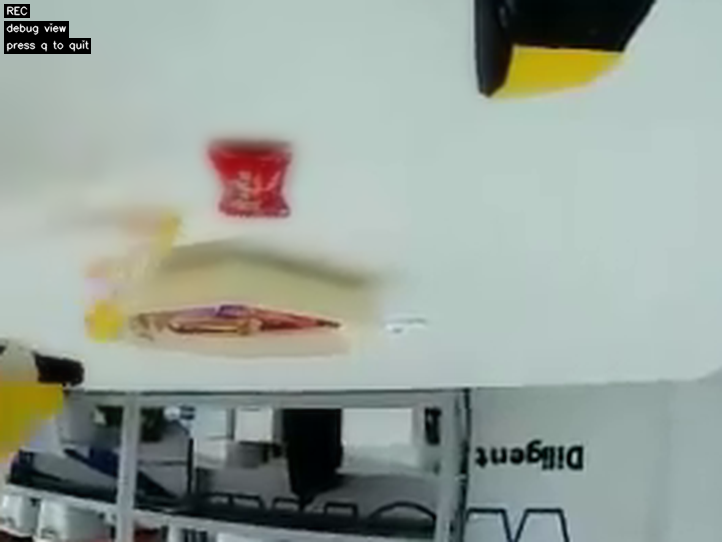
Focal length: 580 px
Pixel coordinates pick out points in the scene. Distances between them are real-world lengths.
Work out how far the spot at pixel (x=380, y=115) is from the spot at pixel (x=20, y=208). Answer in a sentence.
In the real scene, the spot at pixel (x=380, y=115) and the spot at pixel (x=20, y=208) are separated by 7.3 inches, point to point.

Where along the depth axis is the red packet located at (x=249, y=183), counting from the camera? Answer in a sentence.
The red packet located at (x=249, y=183) lies at roughly 8.9 inches from the camera.

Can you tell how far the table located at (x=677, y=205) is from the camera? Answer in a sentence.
The table located at (x=677, y=205) appears at a camera distance of 10.3 inches.

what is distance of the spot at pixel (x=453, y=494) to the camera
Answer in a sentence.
The z-distance from the camera to the spot at pixel (x=453, y=494) is 82.1 inches.

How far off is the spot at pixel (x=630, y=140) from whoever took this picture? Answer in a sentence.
Relative to the camera, the spot at pixel (x=630, y=140) sits at a depth of 8.2 inches.

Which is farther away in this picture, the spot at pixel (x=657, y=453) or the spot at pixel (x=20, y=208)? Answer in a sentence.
When the spot at pixel (x=657, y=453) and the spot at pixel (x=20, y=208) are compared by camera distance, the farther is the spot at pixel (x=657, y=453).

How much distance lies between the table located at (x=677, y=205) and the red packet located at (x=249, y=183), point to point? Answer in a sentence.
The vector from the table located at (x=677, y=205) to the red packet located at (x=249, y=183) has a length of 8.3 inches.

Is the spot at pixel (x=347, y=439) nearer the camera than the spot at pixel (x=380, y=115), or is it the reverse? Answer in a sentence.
Between the spot at pixel (x=347, y=439) and the spot at pixel (x=380, y=115), the one more in the foreground is the spot at pixel (x=380, y=115).

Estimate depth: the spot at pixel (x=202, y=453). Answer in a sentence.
Looking through the camera, the spot at pixel (x=202, y=453) is about 102.9 inches away.

